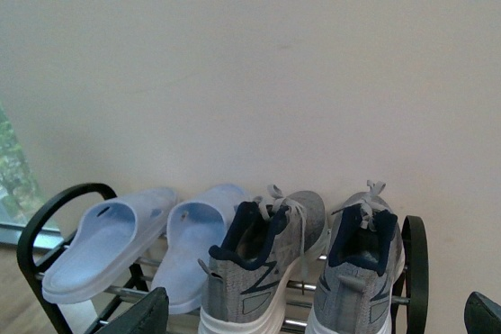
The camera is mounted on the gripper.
fingertips to the sneaker at [348, 329] - 48 mm right, 184 mm down and 161 mm forward
